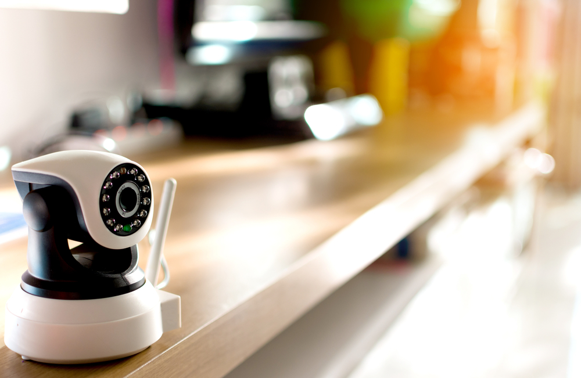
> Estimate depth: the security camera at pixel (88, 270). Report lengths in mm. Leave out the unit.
512
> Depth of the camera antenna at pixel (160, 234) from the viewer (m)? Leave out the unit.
0.578
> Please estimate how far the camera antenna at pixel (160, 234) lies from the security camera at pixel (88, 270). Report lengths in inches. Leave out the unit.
3.0
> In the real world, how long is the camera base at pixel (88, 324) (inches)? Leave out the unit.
4.0
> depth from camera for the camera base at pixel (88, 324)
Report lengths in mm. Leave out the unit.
506
